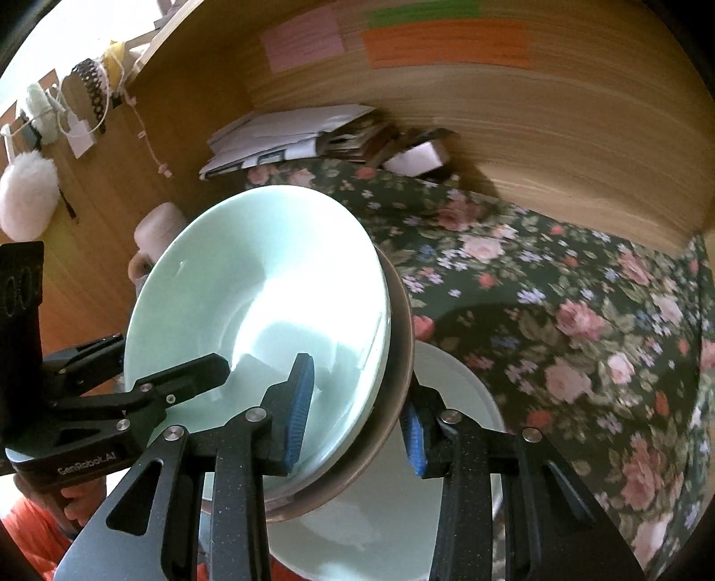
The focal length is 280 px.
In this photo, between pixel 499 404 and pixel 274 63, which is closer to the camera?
pixel 499 404

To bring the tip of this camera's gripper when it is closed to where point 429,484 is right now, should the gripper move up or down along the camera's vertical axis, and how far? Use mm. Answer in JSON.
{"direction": "down", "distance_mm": 93}

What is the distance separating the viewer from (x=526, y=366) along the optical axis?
0.637 ft

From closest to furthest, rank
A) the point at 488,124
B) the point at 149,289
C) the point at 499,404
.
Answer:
the point at 149,289 → the point at 499,404 → the point at 488,124

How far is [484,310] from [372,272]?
0.622 ft

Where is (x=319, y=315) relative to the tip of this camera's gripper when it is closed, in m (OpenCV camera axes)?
(-0.017, -0.026, 0.009)

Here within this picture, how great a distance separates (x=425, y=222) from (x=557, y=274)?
17.9 centimetres

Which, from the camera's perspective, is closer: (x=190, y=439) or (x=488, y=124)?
(x=190, y=439)

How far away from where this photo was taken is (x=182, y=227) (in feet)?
1.06

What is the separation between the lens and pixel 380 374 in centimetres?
8.2

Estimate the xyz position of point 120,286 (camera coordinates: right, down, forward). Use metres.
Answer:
(-0.352, -0.014, 0.315)

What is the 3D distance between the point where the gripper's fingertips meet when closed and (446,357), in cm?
9.3

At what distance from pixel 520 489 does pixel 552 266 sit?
0.29 metres

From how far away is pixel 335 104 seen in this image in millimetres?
354

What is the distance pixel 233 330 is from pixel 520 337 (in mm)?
233

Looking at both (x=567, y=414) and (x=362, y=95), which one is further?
(x=362, y=95)

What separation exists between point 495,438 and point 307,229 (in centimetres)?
11.9

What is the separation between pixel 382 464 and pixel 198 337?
0.15 m

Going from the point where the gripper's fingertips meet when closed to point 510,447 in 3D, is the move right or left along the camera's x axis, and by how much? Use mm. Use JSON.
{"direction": "right", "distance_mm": 47}

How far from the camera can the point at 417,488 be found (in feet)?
0.50

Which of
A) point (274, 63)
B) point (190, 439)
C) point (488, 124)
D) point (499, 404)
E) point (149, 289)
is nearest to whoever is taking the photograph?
point (190, 439)

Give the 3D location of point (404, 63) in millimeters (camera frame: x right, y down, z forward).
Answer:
(69, -297, 256)

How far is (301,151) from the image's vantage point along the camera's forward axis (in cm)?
27.8

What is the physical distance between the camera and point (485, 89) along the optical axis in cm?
23.3

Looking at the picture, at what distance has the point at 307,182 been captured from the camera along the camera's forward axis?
32.1 cm

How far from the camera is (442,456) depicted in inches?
2.52

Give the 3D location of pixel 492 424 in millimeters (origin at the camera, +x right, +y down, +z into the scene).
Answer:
(92, 84, 149)
